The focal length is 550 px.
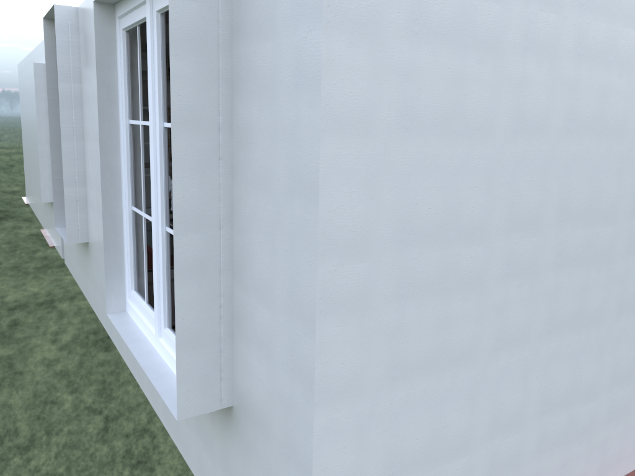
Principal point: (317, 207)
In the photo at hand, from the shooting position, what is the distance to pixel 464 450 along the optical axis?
2367 millimetres

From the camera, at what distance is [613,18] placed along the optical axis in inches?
97.0

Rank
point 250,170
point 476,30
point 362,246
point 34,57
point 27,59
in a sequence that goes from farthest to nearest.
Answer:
point 27,59 → point 34,57 → point 250,170 → point 476,30 → point 362,246

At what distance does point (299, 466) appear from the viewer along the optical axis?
2013mm

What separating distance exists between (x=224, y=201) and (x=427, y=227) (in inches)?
34.4

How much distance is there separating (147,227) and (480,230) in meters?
3.05

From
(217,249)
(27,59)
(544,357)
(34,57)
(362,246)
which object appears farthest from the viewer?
(27,59)

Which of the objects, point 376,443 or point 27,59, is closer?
point 376,443

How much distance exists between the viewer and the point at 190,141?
224 cm

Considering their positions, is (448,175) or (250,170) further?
(250,170)

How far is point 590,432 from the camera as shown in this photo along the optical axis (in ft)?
9.52

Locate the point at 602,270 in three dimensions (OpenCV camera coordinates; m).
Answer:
(1.42, 0.31, 2.73)

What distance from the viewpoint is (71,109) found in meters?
5.38

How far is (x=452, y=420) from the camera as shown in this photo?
230 centimetres

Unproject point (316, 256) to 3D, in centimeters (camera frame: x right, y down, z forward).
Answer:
(0, 16, 181)

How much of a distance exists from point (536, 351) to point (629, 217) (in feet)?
2.87

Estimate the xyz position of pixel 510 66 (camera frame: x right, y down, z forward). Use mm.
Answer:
(757, -553, 2157)

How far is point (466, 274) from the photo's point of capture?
7.22 ft

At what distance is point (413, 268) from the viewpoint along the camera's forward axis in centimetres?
205

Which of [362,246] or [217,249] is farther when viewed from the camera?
[217,249]

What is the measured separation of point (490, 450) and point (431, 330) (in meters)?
0.77

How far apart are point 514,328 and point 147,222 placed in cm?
307

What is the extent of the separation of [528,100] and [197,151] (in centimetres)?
137
